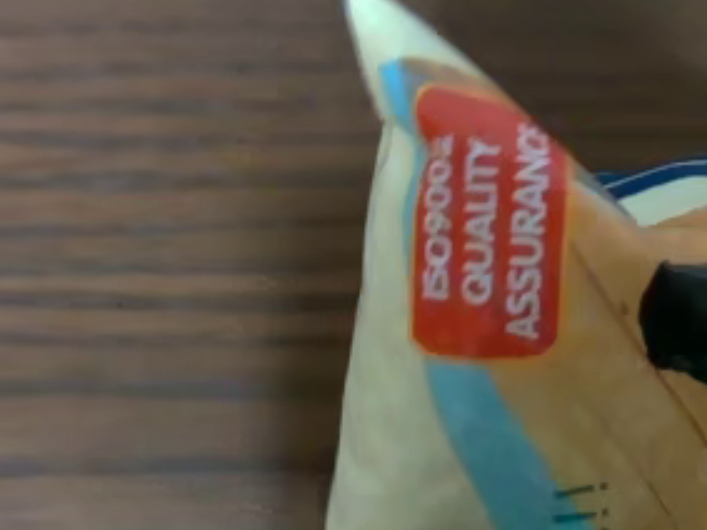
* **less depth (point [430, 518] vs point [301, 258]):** point [430, 518]
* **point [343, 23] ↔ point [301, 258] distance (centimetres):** 4
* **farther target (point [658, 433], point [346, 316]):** point [346, 316]
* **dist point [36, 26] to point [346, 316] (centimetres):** 7
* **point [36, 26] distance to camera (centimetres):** 14
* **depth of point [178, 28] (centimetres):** 14
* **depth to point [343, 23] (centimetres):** 14
